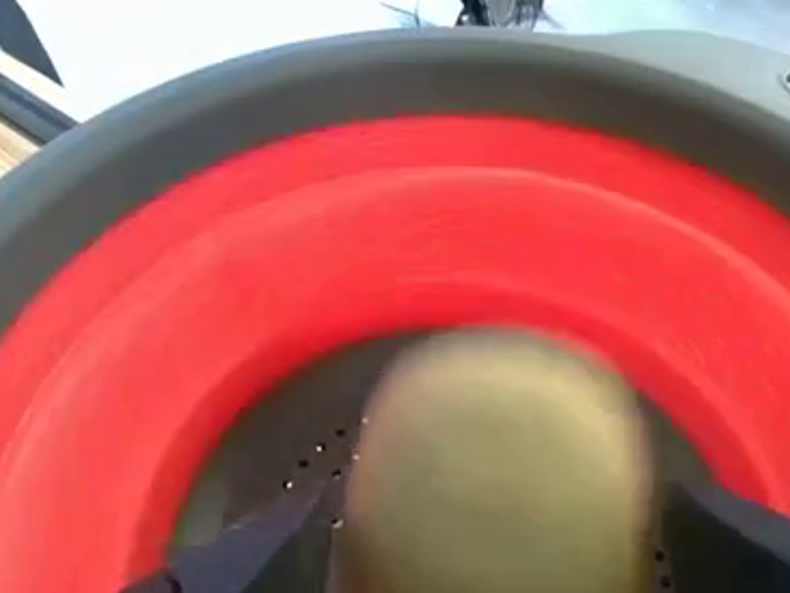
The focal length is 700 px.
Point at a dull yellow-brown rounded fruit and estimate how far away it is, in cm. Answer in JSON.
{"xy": [495, 566], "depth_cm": 8.7}
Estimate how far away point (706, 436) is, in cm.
17.0
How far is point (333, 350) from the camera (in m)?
0.180
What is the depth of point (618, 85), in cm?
14.7
